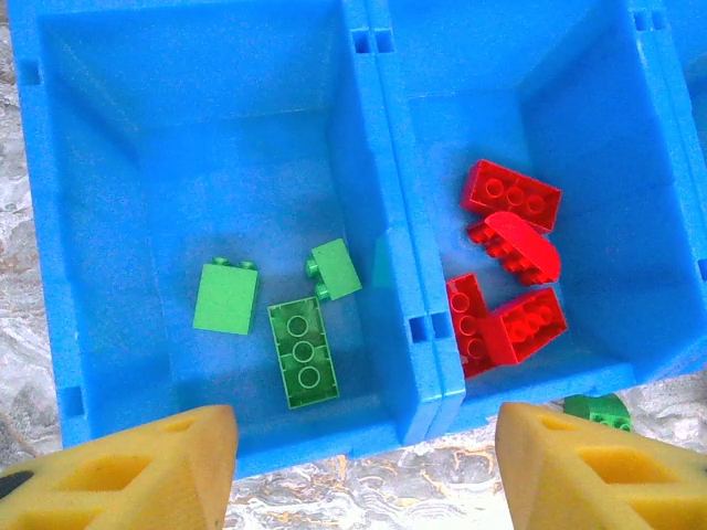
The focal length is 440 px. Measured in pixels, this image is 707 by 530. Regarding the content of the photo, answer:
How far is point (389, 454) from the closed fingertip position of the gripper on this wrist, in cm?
22.1

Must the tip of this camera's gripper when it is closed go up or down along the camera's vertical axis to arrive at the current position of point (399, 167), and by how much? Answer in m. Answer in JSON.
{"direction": "up", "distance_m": 0.078}

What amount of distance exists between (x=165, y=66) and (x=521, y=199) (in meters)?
0.23

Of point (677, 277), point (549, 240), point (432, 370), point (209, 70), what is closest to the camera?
point (432, 370)

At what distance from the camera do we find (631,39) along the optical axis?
22.2 cm

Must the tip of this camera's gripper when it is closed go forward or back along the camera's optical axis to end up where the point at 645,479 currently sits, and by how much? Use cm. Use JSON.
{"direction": "back", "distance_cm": 2.6}

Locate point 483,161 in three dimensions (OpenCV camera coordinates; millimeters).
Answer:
(84, -70, 292)

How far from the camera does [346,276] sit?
0.821 ft

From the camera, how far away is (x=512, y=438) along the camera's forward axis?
0.08m

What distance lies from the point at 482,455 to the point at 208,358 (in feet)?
0.65

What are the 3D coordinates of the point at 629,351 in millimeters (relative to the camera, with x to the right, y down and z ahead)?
(162, 52, 257)

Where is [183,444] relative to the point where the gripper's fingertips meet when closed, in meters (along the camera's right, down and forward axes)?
(-0.030, -0.005, -0.022)

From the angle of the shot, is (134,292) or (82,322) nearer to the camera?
(82,322)

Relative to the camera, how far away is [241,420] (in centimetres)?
27.6

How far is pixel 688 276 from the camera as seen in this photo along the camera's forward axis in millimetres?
214

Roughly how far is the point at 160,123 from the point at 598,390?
0.32 metres

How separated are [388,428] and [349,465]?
7.3 cm

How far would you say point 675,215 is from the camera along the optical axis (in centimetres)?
21.5

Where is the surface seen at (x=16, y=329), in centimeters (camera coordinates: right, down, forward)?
(-21.2, 4.0, 26.5)

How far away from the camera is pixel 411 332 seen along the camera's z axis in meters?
0.19

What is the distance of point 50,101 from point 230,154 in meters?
0.11

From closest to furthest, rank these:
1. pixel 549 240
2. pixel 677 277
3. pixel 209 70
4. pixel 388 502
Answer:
1. pixel 677 277
2. pixel 209 70
3. pixel 388 502
4. pixel 549 240

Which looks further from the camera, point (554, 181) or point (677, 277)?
point (554, 181)

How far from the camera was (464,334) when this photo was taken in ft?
0.90

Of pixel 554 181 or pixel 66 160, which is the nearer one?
pixel 66 160

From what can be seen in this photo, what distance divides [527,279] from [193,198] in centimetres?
23.1

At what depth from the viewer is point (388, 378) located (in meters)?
0.24
